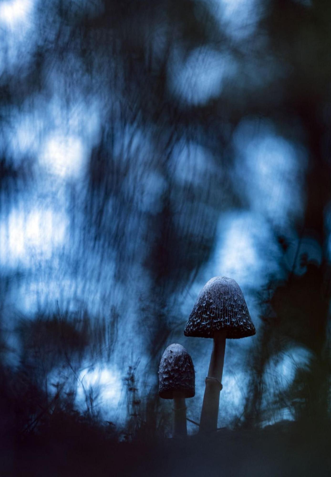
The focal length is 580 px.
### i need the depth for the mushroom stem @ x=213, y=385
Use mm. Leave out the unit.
531

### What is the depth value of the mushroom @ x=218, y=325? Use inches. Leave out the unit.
21.4

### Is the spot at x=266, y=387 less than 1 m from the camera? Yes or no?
yes

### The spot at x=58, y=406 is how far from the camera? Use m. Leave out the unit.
0.567

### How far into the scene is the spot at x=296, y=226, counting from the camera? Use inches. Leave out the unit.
26.0

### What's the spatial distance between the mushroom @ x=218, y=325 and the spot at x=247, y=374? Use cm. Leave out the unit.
6.5

